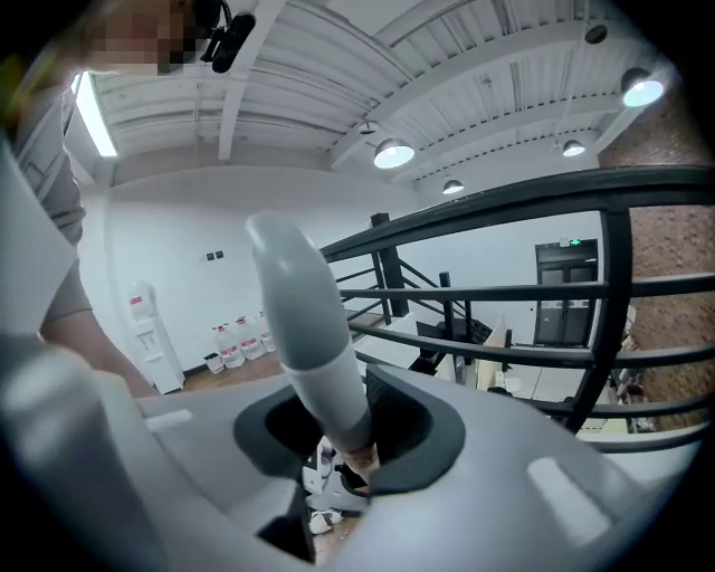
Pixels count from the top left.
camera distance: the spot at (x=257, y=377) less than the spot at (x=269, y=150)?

Yes

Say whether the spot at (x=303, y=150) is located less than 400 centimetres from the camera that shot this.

Yes

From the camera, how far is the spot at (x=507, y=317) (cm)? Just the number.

394

